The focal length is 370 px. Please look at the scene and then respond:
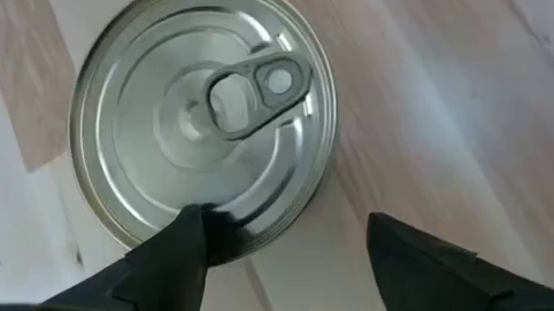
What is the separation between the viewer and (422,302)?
0.078m

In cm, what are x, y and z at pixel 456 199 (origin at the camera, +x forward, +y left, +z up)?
(12.0, -5.7, -1.4)

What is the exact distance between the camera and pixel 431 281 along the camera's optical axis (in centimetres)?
7.5

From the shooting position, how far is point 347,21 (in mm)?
129

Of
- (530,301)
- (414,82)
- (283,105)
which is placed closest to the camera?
(530,301)

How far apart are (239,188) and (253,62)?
35 millimetres

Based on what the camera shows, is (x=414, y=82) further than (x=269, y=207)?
Yes

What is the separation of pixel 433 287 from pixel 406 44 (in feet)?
0.267

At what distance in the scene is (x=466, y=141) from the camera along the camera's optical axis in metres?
0.121

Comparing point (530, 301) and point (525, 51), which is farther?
point (525, 51)

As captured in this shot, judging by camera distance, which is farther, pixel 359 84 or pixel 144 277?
pixel 359 84

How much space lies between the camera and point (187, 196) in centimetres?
10.7

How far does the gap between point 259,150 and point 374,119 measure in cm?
4.4

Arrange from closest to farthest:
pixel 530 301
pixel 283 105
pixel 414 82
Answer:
pixel 530 301, pixel 283 105, pixel 414 82

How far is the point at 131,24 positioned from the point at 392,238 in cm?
9.5

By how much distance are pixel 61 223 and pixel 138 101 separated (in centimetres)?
7.7

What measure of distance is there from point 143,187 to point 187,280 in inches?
1.52

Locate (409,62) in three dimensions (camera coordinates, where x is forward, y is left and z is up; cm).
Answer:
(12.5, -4.3, 3.0)

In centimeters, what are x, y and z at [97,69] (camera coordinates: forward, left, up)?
(11.2, 5.5, 2.7)

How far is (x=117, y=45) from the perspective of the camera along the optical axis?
111 millimetres

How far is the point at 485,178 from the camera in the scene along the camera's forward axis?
119mm

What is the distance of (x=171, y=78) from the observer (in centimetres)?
10.9

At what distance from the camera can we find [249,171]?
0.105m
